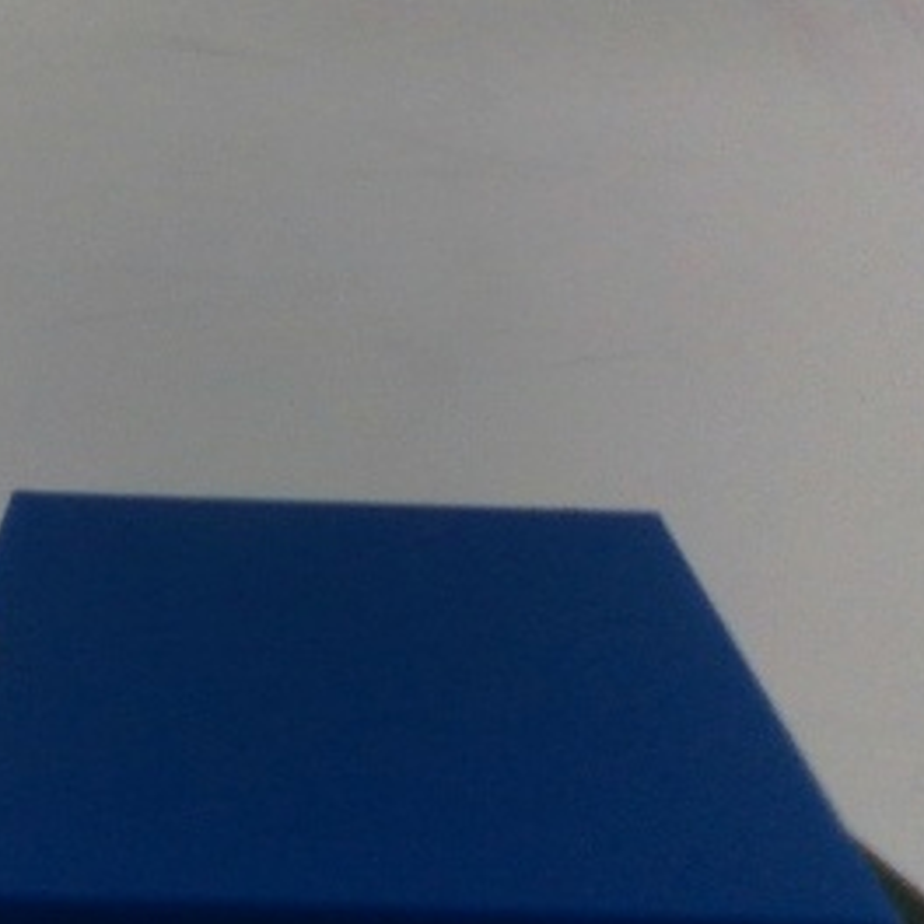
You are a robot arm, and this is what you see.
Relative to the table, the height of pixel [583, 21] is 0cm.
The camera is 24cm above the table.
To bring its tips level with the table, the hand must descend 13cm.
